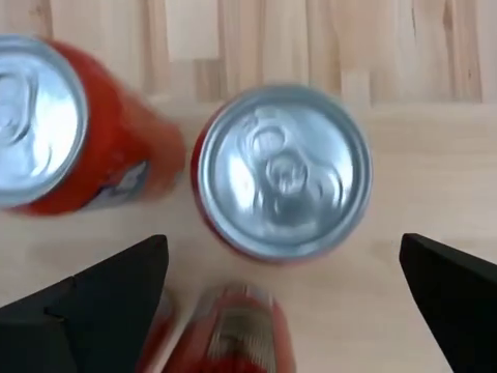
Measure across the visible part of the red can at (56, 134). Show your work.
True size: about 5.8 cm
Edge pixels: (56, 41), (56, 213)
Apparent size = 213 - 41 = 172 px
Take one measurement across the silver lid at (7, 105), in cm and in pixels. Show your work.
True size: about 5.5 cm
Edge pixels: (7, 35), (7, 206)
Apparent size = 206 - 35 = 171 px
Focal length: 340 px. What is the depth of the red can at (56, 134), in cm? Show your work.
Distance from the camera = focal length * true size / apparent size = 340 * 5.8 / 172 = 11.5 cm
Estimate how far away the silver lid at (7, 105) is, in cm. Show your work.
Distance from the camera = focal length * true size / apparent size = 340 * 5.5 / 171 = 10.9 cm
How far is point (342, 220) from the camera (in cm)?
10.5
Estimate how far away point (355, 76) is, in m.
0.269
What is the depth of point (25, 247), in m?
0.228
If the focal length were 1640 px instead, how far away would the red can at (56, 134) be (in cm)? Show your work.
Distance from the camera = focal length * true size / apparent size = 1640 * 5.8 / 172 = 55.3 cm
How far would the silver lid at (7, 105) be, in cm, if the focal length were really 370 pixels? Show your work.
Distance from the camera = focal length * true size / apparent size = 370 * 5.5 / 171 = 11.9 cm
